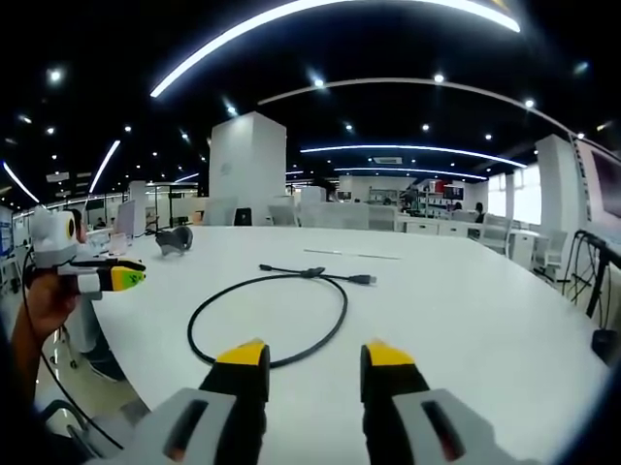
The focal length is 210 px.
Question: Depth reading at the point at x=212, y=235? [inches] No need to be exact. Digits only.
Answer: 41

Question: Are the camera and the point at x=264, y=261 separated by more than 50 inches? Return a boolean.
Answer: false

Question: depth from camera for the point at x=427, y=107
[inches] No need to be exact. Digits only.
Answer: 106

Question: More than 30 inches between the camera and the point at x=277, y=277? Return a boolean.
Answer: false

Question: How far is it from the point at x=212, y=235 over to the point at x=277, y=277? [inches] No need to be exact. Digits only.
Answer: 32

